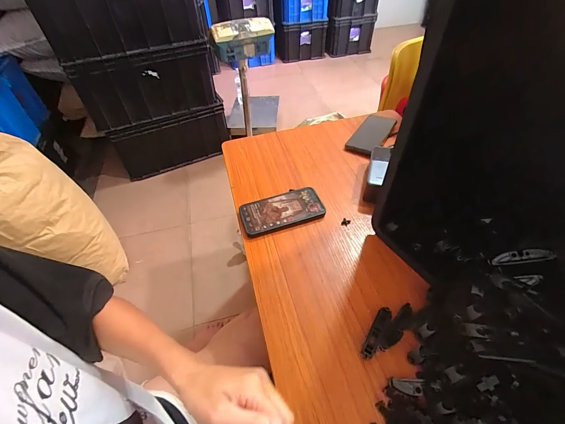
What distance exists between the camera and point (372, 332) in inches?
15.94

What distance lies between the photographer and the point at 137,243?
1.318 meters

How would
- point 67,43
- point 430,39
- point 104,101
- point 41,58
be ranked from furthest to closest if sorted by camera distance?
point 41,58 > point 104,101 > point 67,43 > point 430,39

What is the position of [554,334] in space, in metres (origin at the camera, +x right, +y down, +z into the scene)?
(0.341, 0.153, 0.354)

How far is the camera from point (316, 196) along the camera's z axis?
582 mm

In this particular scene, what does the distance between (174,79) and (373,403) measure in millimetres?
1514

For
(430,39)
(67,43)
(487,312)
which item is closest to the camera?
(430,39)

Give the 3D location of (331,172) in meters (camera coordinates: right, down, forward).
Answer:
(0.114, -0.091, 0.654)

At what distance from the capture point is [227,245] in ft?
4.237

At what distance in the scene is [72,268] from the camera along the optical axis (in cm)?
34.2

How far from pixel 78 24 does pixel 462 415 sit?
1.601 metres

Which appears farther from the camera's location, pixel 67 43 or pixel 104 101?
pixel 104 101

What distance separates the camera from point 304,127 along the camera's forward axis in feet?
2.630

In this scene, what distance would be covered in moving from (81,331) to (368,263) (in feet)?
1.367

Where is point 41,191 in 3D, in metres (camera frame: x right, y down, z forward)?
(-0.770, -0.066, 0.903)

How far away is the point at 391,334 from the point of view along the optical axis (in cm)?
40.1

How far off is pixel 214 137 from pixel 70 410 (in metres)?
1.559

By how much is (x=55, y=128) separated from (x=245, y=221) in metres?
1.675

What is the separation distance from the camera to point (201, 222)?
1.408 meters

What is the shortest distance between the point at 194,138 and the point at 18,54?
933 mm

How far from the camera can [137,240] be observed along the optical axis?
1325 mm

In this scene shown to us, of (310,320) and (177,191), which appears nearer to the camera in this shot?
(310,320)

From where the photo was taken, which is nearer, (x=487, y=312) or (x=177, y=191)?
(x=487, y=312)
